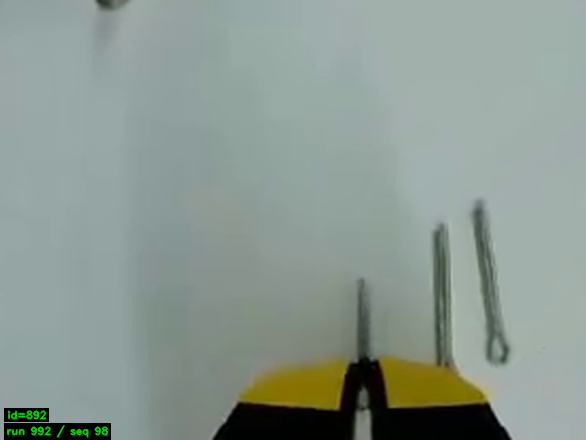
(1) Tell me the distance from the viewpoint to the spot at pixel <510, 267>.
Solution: The spot at pixel <510, 267> sits about 5.2 in away.
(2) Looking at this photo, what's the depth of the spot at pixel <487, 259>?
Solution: Estimated at 5.2 in.
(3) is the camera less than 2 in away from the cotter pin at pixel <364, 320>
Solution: no
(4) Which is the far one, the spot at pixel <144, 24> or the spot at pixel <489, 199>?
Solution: The spot at pixel <144, 24> is farther.
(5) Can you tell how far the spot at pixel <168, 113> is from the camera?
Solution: Around 6.0 in.
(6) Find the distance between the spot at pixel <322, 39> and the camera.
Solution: Close to 6.2 in.
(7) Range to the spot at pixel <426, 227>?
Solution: It's 5.4 in away.
